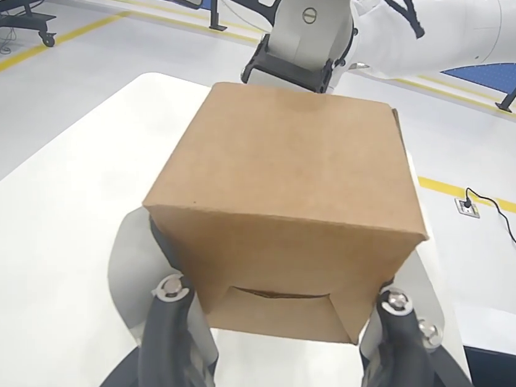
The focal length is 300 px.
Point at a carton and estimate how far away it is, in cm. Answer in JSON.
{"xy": [286, 186], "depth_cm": 8.9}
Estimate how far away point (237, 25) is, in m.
2.715
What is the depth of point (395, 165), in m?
0.101
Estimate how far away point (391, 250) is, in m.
0.089
